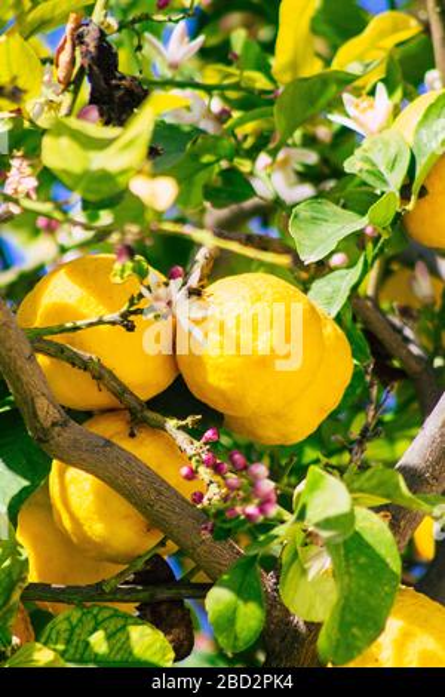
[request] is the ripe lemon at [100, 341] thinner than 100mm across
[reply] yes
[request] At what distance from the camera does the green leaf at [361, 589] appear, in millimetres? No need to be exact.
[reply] 771mm
